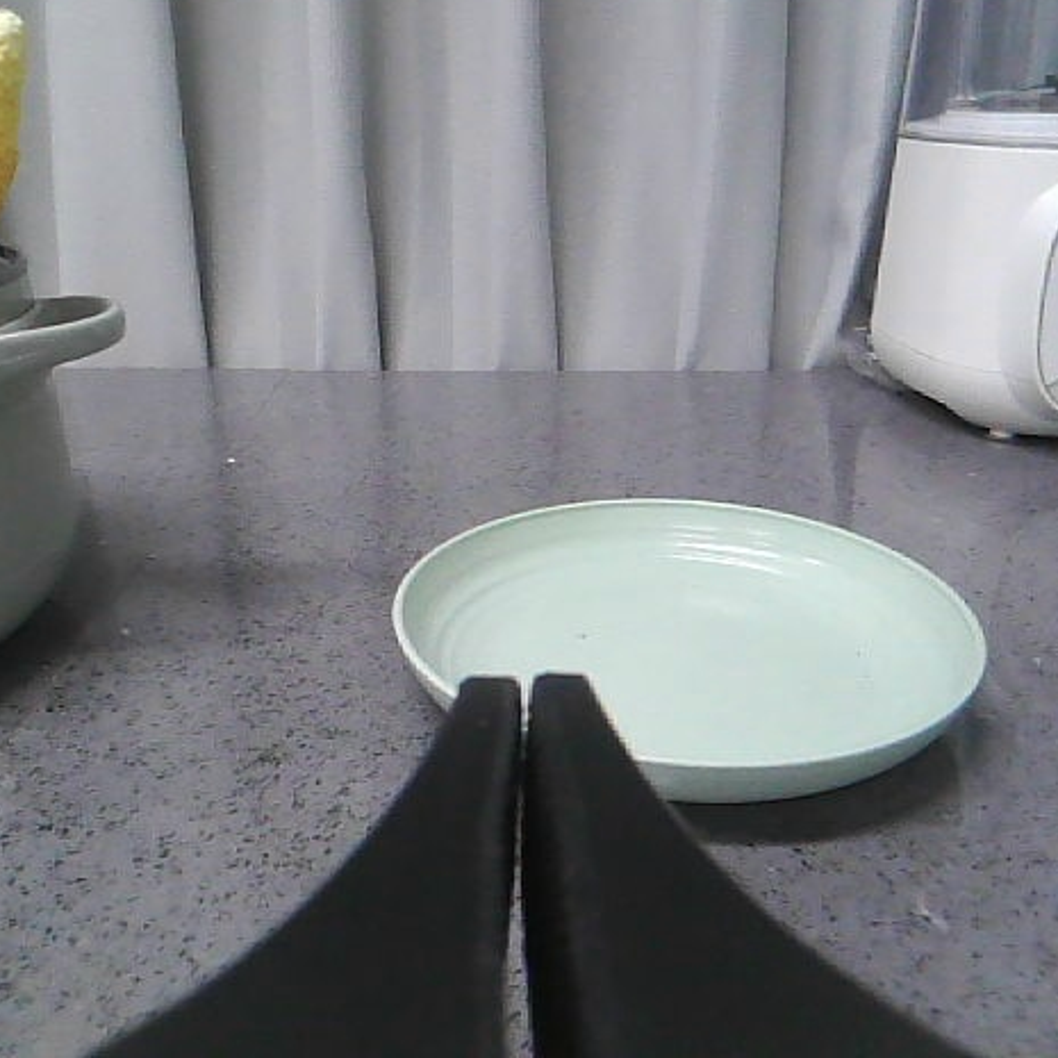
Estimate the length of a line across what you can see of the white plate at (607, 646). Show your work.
Physical size ≈ 18.6 cm
Edges: (397, 636), (983, 665)
Size in pixels = √((983 − 397)² + (665 − 636)²) = 587 px
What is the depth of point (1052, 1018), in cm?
25.8
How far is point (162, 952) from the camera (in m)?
0.275
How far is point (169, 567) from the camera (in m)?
0.486
